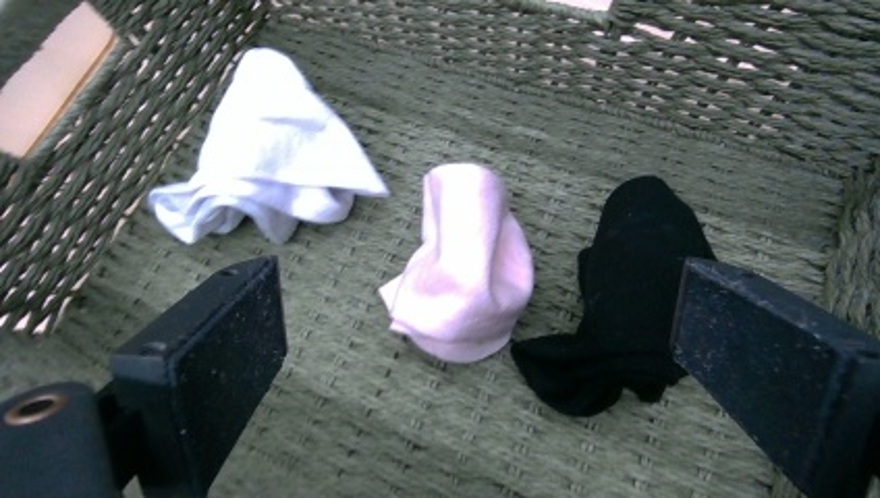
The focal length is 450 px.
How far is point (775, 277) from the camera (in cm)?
22.5
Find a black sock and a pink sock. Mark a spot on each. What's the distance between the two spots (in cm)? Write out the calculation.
Black sock: pixel (634, 289), depth ≈ 17.3 cm
Pink sock: pixel (463, 266), depth ≈ 19.0 cm
Gap across the image ≈ 6.5 cm
Depth gap = 19.0 − 17.3 = 1.7 cm
Total distance = √(gap across the image² + depth gap²) = √(6.5² + 1.7²) = 6.7 cm
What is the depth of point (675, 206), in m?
0.192
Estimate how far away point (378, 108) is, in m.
0.286
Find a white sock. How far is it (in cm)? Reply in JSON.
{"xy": [270, 150], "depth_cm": 22.0}
